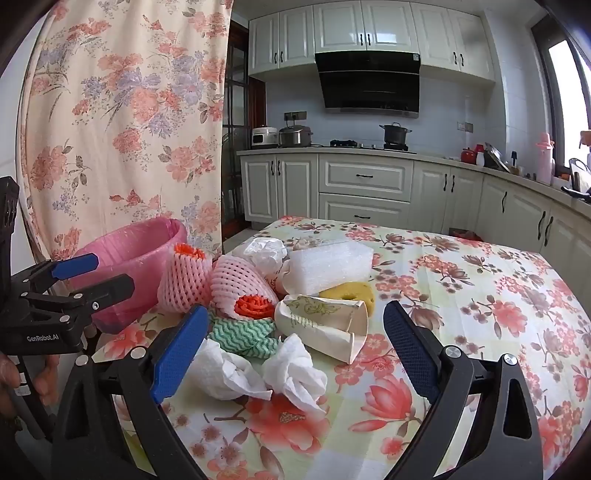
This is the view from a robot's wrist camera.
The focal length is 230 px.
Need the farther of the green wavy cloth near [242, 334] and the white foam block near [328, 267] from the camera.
The white foam block.
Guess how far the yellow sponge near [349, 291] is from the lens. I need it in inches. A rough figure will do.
~11 in.
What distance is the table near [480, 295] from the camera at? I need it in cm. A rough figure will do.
~27 cm.
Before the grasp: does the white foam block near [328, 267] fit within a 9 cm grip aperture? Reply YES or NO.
YES.
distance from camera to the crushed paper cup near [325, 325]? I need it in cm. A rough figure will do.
~24 cm.
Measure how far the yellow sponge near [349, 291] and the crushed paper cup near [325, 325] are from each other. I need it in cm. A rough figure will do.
~5 cm.
